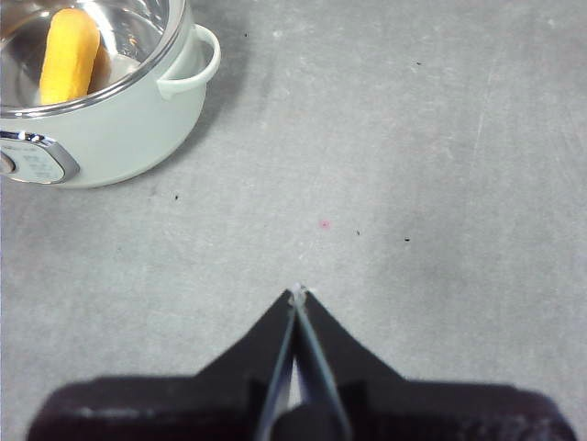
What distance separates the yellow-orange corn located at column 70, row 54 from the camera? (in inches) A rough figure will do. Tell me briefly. Its depth is about 15 inches.
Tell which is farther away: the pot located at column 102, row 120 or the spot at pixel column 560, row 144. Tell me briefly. The more distant is the spot at pixel column 560, row 144.
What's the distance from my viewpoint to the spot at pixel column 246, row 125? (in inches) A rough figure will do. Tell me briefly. Roughly 19 inches from the viewpoint.
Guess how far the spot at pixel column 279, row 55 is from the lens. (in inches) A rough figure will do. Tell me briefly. Close to 21 inches.
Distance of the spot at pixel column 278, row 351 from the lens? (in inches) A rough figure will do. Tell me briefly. I'd estimate 3 inches.
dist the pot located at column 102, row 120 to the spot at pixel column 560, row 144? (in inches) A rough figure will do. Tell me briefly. It comes to 20 inches.
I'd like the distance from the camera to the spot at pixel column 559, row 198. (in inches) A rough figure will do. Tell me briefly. 19 inches or so.
